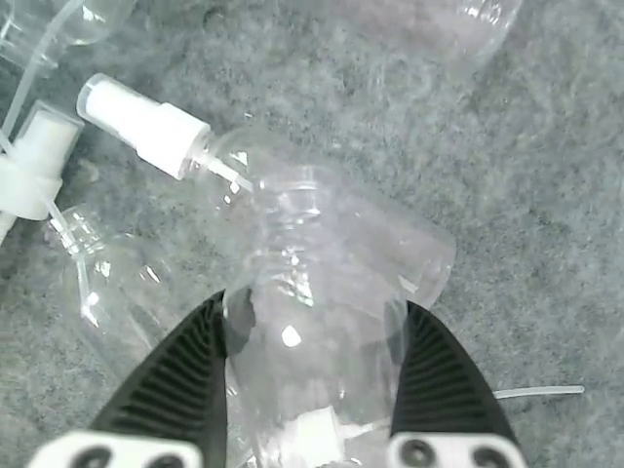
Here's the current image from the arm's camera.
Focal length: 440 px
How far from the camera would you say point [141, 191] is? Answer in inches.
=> 7.4 inches
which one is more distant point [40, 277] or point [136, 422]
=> point [40, 277]
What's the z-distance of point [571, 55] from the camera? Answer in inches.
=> 7.5 inches
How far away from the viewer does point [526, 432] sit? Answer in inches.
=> 8.6 inches
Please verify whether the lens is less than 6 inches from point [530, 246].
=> no
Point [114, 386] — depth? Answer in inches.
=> 7.9 inches
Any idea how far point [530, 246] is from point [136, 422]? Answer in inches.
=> 7.2 inches
